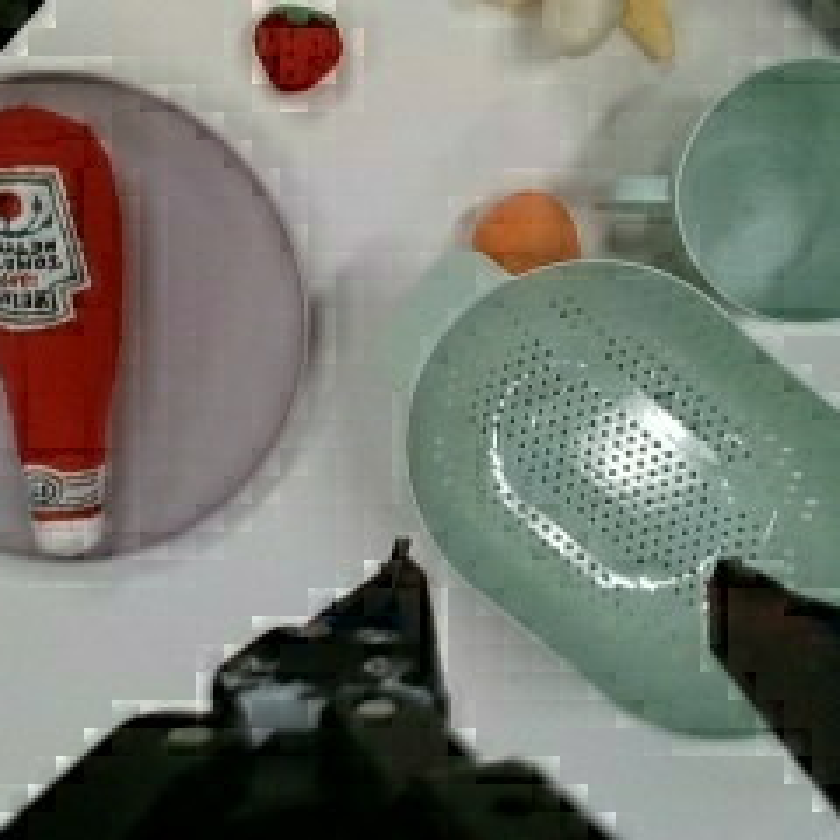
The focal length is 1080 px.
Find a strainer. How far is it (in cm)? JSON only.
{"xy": [659, 474], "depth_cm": 54.7}
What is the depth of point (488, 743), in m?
0.58
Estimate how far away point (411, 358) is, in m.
0.56
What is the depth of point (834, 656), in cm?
14.2
